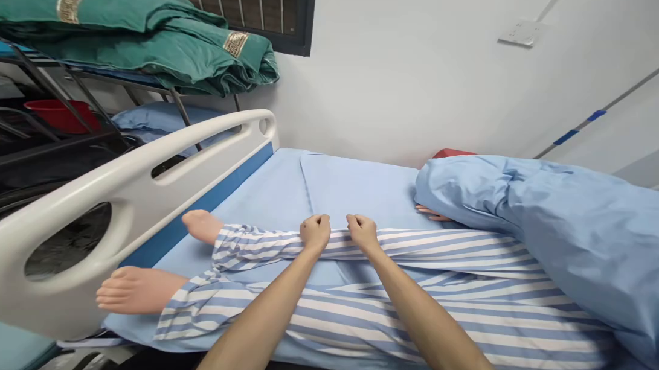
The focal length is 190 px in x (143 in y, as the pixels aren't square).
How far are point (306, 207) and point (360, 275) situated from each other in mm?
304

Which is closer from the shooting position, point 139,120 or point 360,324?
point 360,324

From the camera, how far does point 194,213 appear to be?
37.5 centimetres

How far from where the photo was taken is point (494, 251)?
18.84 inches

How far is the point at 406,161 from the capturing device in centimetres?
139.6

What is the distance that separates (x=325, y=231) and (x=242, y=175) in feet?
1.49

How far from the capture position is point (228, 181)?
61.3 cm

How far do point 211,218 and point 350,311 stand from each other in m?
0.36

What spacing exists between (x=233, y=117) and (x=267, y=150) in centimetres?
27.7

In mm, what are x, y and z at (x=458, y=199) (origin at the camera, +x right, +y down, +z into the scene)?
(387, 55, 547)

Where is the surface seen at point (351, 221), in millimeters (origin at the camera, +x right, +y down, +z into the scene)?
(50, 109, 419)

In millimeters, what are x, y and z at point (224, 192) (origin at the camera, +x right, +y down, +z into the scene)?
(-333, 32, 611)

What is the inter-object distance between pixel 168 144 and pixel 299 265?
399 mm

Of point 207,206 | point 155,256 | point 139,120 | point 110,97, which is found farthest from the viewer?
point 110,97

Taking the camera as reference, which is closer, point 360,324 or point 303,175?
point 360,324

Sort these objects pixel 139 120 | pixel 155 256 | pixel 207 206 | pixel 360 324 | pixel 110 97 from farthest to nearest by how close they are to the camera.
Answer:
pixel 110 97, pixel 139 120, pixel 207 206, pixel 155 256, pixel 360 324

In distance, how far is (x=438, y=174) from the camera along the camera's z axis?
0.62 metres

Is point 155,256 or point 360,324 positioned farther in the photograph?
point 155,256

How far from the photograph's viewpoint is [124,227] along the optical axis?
1.131 feet

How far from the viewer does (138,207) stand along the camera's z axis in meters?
0.36

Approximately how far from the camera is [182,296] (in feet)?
0.99

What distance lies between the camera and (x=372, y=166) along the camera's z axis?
3.063 ft

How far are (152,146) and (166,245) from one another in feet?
0.96
